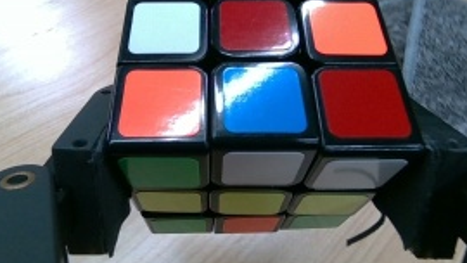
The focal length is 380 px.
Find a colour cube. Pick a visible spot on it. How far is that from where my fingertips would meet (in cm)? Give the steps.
Where the fingertips would meet: at (240, 108), depth ~ 11.2 cm
Colour cube: at (262, 130), depth ~ 7.0 cm
Forward = object depth - fingertip depth = 7.0 - 11.2 = -4.2 cm
Right of the fingertips ~ 0.0 cm
Down from the fingertips ~ 0.3 cm
Distance = sqrt(forward**2 + right**2 + down**2) = sqrt((-4.2)**2 + 0.0**2 + 0.3**2) = 4.2 cm
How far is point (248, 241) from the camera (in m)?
0.175
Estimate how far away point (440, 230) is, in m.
0.074
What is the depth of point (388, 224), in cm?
18.0
